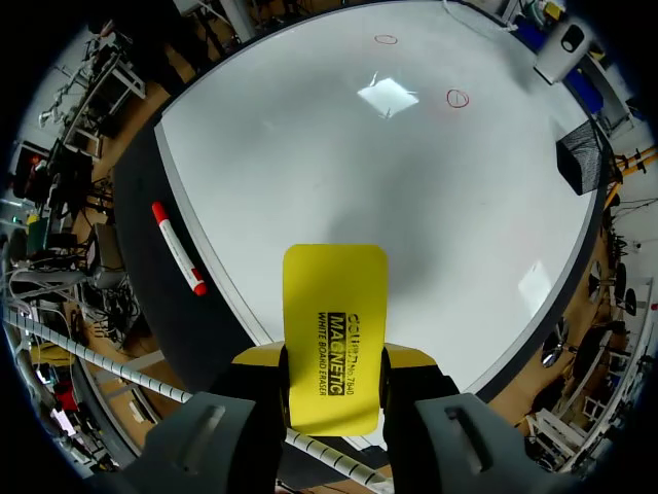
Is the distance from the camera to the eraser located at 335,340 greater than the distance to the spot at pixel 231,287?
No.
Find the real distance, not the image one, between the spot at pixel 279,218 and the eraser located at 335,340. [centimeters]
13.5 cm.
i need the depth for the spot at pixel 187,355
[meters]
0.196 m.
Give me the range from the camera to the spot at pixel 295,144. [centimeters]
19.7 cm.
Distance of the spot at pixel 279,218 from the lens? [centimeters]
19.2 cm.
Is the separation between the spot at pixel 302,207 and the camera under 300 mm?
Yes.
